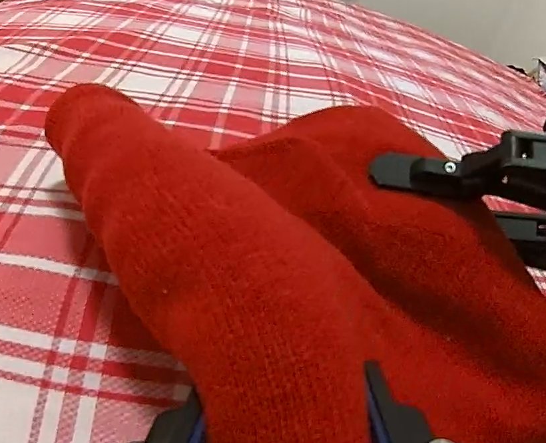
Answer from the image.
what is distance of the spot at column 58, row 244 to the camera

Roughly 18.5 cm.

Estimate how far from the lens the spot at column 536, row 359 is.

Roughly 11.5 cm.

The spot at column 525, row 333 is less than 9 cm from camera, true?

No.

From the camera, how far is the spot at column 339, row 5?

Roughly 105.0 cm.

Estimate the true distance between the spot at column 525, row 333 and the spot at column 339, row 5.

Roughly 115.1 cm.

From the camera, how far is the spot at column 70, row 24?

Roughly 43.1 cm.

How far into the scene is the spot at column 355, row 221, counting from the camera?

Roughly 14.3 cm.

